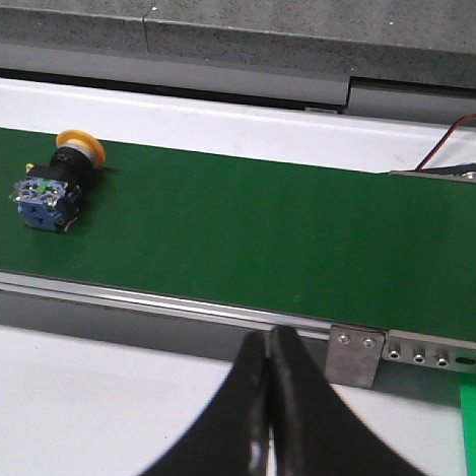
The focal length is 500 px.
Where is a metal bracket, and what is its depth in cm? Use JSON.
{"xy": [355, 347], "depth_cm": 31.5}
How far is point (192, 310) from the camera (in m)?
0.322
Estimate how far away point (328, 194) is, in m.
0.387
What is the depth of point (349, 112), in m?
0.583
